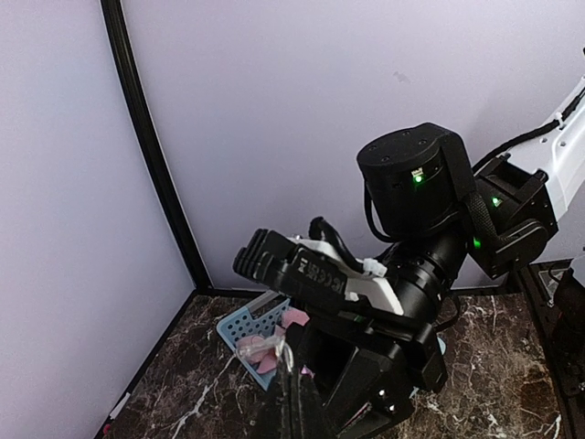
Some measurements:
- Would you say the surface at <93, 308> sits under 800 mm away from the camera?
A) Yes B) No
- A) Yes
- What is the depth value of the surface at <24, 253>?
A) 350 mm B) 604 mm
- A) 350 mm
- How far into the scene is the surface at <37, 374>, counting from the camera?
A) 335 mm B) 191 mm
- A) 335 mm
